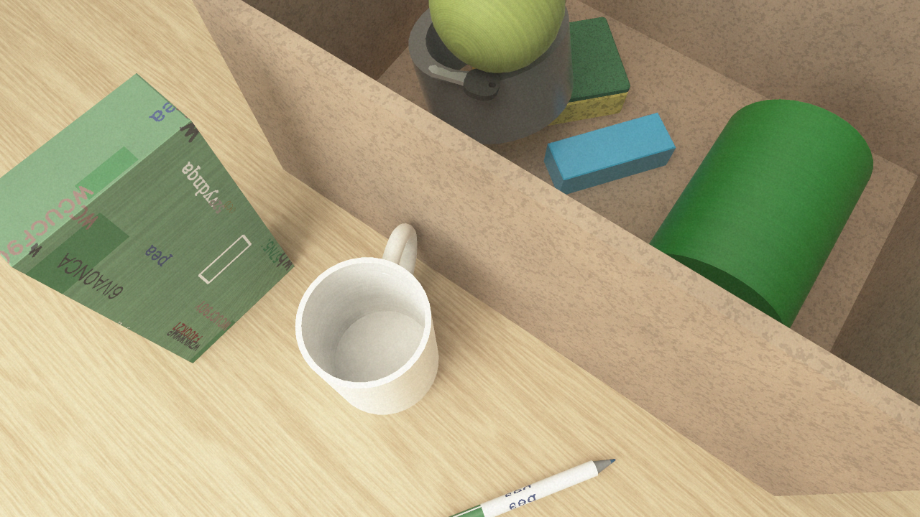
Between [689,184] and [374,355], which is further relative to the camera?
[374,355]

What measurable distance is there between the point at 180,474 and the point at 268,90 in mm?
231

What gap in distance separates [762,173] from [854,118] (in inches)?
6.84

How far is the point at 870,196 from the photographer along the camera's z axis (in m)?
0.436

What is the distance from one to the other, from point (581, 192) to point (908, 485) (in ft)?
0.822

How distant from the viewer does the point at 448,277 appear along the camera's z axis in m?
0.416

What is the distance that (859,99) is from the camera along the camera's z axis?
0.421 meters

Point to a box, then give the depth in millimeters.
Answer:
[140, 223], 280 millimeters

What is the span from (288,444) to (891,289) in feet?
1.206

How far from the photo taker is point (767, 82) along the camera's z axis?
1.494ft

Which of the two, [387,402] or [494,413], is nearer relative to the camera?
[387,402]

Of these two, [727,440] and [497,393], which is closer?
[727,440]

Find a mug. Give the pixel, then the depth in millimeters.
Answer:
[769, 203], 312 millimeters

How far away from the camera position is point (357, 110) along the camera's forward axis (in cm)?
28.7

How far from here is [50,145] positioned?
259 mm

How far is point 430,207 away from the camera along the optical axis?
1.086ft

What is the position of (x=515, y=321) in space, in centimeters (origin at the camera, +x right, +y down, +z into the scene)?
(3.6, 4.0, 40.3)

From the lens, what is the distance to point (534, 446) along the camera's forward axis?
1.244 feet

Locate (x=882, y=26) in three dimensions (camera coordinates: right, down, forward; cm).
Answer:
(25.0, -13.8, 37.4)
